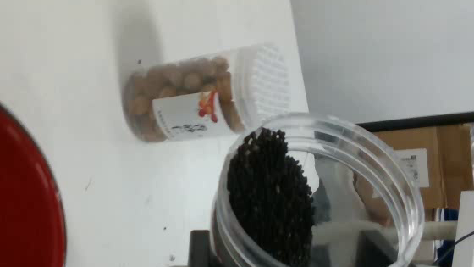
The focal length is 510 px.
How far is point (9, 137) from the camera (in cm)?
25.5
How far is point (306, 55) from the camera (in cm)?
112.2
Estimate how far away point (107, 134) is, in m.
0.398
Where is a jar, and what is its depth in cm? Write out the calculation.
Position in the image: (218, 93)
Opposite edges: (125, 114), (288, 80)
Size in the image = √((288 - 125)² + (114 - 80)²) = 167 px
Actual size ≈ 13.1 cm
Depth = focal length × actual size / size in the image = 510 × 13.1 / 167 = 40.0 cm
